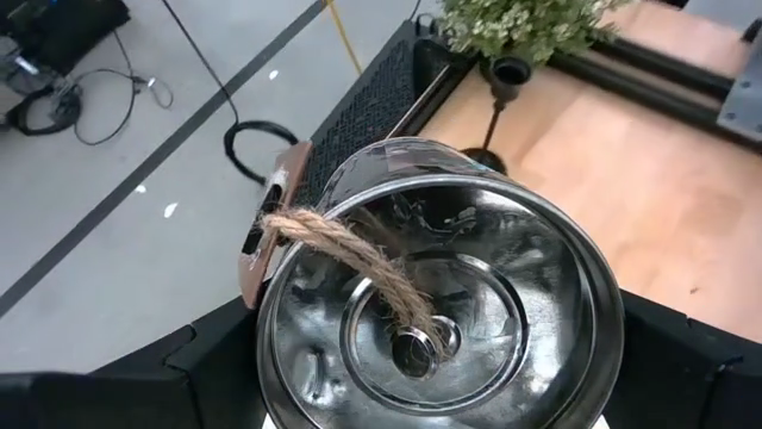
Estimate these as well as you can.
From the fingertips, the distance to the held can at column 439, row 317 comes to 27 millimeters.
From the end effector fingertips to the jute wick at column 356, row 262 it is 40 millimeters.
